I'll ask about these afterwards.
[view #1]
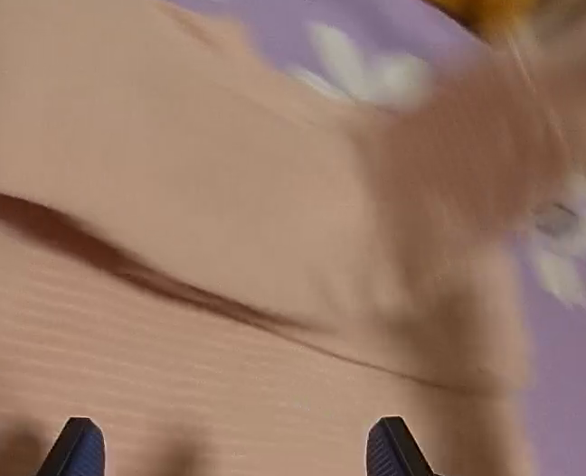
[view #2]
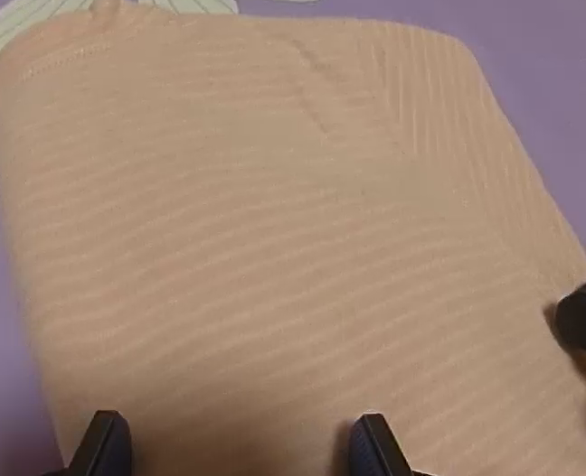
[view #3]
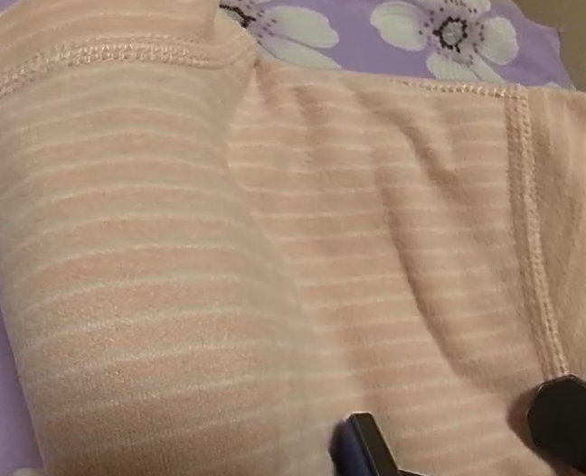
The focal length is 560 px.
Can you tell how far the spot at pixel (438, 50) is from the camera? 26.0 inches
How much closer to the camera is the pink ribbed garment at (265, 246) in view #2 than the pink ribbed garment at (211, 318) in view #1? 2.8 inches
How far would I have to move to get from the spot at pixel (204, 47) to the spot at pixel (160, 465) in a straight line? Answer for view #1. 9.0 inches
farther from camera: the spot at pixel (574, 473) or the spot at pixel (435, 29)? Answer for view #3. the spot at pixel (435, 29)
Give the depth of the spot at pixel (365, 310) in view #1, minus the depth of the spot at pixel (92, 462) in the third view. 8.8 inches
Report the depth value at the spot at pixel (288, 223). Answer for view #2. 6.0 inches
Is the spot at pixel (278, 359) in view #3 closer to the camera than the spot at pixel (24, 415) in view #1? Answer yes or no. yes
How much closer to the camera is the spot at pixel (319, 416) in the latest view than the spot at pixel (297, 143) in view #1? 8.7 inches
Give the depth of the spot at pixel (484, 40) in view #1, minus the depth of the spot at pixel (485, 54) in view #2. 12.5 inches
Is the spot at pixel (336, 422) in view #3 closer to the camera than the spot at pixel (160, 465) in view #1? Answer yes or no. yes
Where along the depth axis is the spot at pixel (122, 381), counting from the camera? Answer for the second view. 4.7 inches
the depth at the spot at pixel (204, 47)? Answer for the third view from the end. 12.0 inches
